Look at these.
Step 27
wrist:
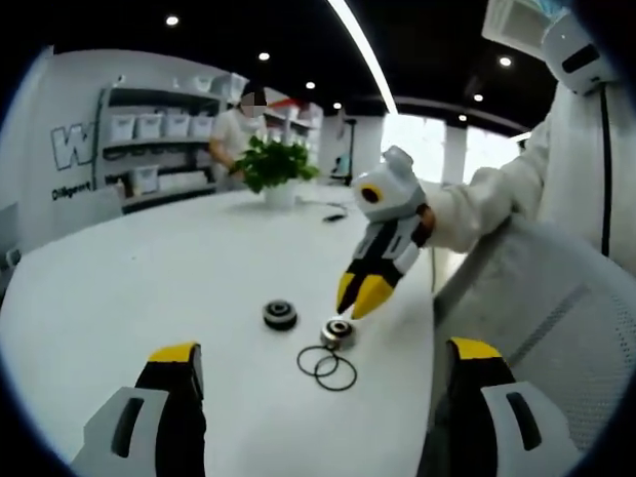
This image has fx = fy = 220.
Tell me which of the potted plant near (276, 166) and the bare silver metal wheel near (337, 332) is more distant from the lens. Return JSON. {"answer": "potted plant"}
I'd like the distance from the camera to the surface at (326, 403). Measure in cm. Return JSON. {"answer_cm": 15.4}
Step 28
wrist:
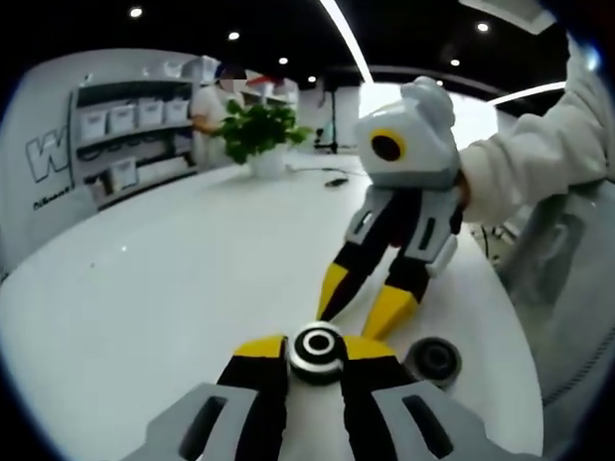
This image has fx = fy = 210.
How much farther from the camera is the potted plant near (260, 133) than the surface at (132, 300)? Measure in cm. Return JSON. {"answer_cm": 47.6}
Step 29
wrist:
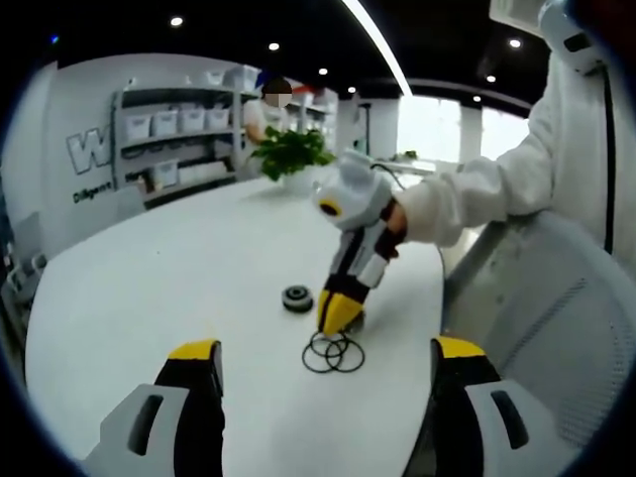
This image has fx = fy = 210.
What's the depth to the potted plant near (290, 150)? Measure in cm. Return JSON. {"answer_cm": 80.6}
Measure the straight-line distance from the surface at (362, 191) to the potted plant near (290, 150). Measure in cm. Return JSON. {"answer_cm": 68.5}
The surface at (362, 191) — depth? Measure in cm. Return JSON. {"answer_cm": 21.3}
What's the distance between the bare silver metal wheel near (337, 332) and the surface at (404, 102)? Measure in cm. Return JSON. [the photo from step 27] {"answer_cm": 527.6}
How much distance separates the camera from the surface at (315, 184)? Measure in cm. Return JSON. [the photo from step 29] {"answer_cm": 112.4}
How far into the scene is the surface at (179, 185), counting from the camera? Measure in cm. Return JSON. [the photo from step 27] {"answer_cm": 211.6}
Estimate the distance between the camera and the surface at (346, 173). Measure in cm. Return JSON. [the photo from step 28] {"answer_cm": 80.9}
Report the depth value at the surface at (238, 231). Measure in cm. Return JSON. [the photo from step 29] {"answer_cm": 54.1}
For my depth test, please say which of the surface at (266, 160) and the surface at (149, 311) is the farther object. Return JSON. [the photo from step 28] {"answer": "surface at (266, 160)"}
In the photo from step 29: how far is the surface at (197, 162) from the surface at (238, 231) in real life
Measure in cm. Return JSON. {"answer_cm": 254.8}
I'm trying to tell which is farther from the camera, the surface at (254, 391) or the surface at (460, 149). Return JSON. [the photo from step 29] {"answer": "surface at (460, 149)"}
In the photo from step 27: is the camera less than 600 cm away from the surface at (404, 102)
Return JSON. {"answer": true}
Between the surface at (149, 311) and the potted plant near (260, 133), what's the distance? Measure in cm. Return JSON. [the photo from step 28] {"answer_cm": 63.1}
